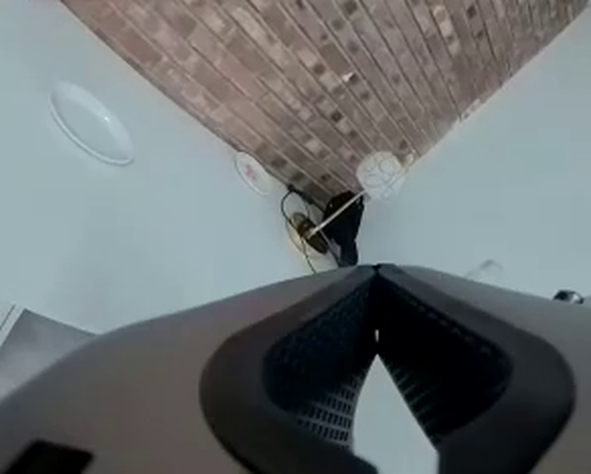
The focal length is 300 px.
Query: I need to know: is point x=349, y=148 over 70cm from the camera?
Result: Yes
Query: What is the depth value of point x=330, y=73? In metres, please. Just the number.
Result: 0.769
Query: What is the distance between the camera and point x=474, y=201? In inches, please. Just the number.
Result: 39.0
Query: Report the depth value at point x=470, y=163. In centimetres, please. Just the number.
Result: 102.0
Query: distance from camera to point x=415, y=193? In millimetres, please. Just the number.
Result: 1139
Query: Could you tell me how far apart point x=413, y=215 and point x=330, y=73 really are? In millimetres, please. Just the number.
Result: 637
